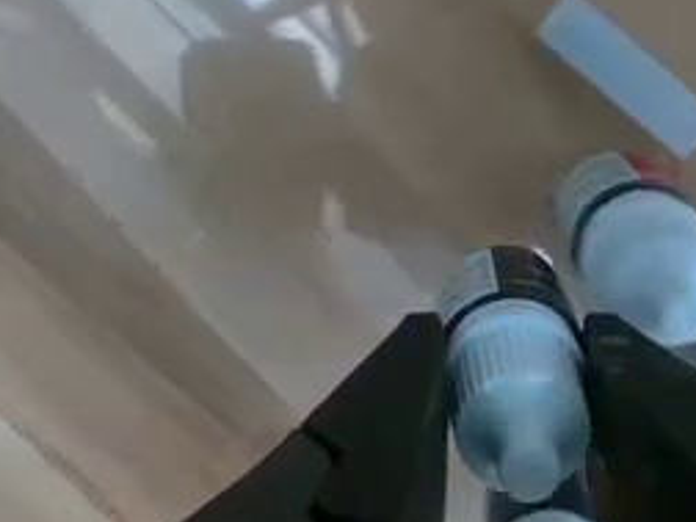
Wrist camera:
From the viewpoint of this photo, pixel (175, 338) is 16.6 centimeters away.
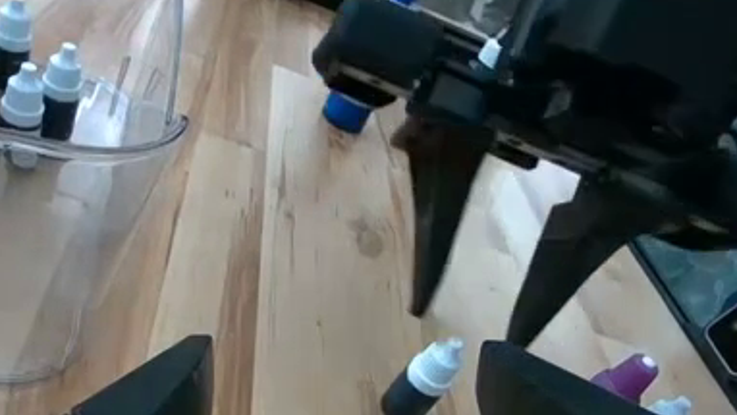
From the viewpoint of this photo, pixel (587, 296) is 43.5 centimeters away.
